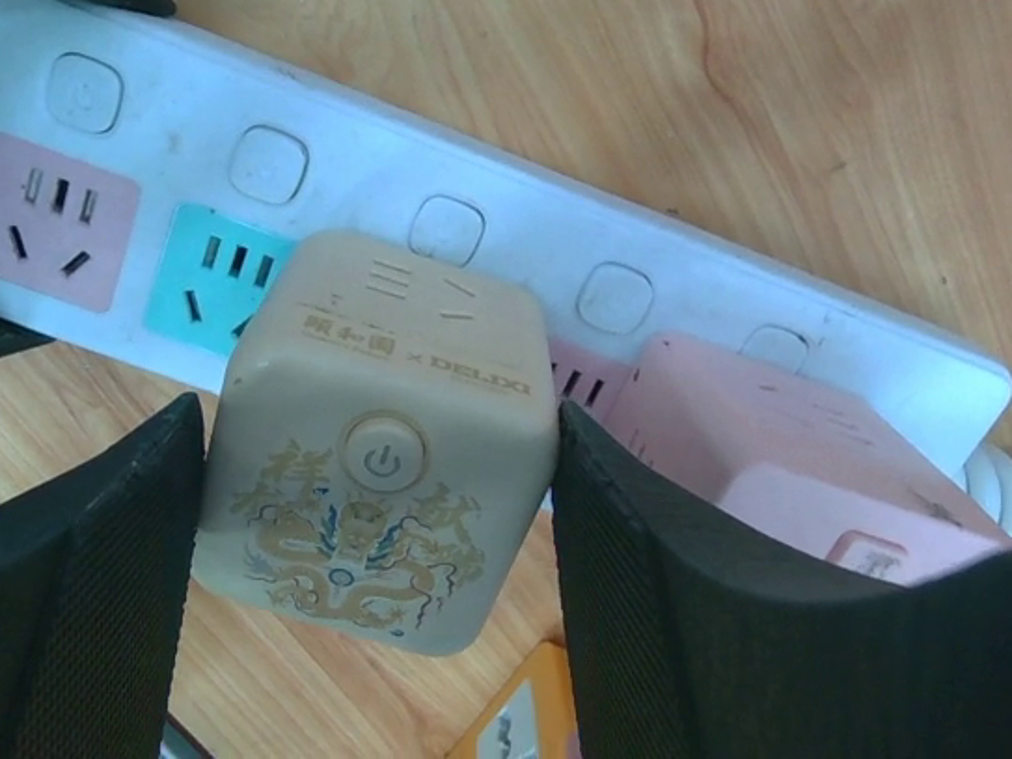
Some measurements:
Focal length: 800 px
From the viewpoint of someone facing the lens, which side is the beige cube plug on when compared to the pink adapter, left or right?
right
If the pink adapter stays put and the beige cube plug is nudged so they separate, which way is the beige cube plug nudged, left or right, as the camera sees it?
left
